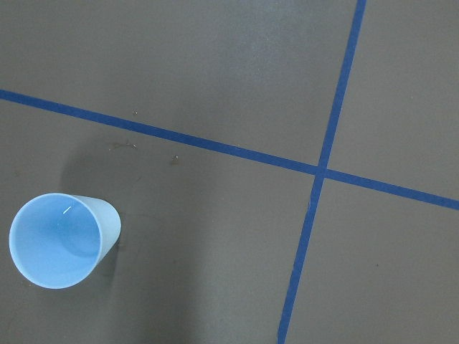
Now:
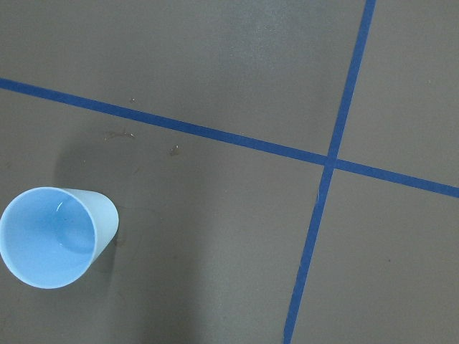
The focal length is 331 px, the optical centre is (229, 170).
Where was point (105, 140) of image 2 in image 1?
[110, 150]
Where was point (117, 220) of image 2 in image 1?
[120, 226]
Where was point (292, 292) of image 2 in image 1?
[286, 296]
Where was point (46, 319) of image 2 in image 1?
[50, 321]
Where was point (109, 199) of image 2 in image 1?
[112, 206]
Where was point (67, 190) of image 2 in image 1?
[74, 196]
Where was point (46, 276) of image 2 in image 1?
[53, 277]
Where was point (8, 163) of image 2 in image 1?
[18, 172]
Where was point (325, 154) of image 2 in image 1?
[316, 164]
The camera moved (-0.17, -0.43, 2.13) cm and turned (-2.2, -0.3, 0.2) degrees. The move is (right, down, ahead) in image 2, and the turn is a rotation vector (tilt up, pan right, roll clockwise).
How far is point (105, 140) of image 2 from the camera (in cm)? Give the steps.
In image 1: (110, 150)
Lens distortion: small
With the camera's turn undone = (110, 150) rotated by (2.2, 0.3, -0.2) degrees = (112, 138)
Disparity in x = 112 - 105 = 7 px, too small to triangulate
Depth by eye ≈ 32.9 cm
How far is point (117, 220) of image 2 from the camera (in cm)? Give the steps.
In image 1: (120, 226)
Lens distortion: small
With the camera's turn undone = (120, 226) rotated by (2.2, 0.3, -0.2) degrees = (123, 213)
Disparity in y = 213 - 220 = -7 px, too small to triangulate
Depth by eye ≈ 33.0 cm
